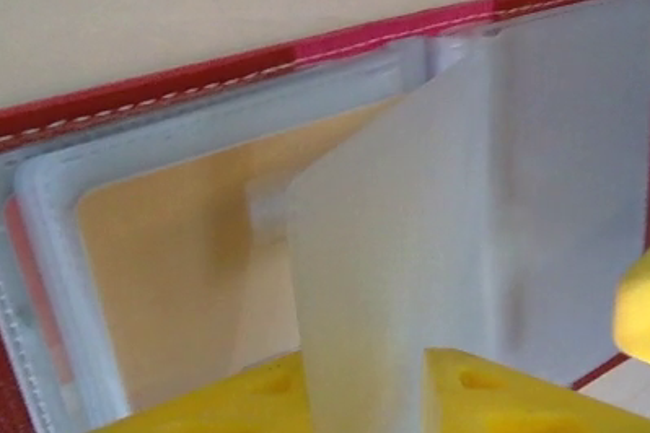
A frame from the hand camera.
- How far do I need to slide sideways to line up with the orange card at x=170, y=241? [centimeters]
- It's 2.9 cm left.
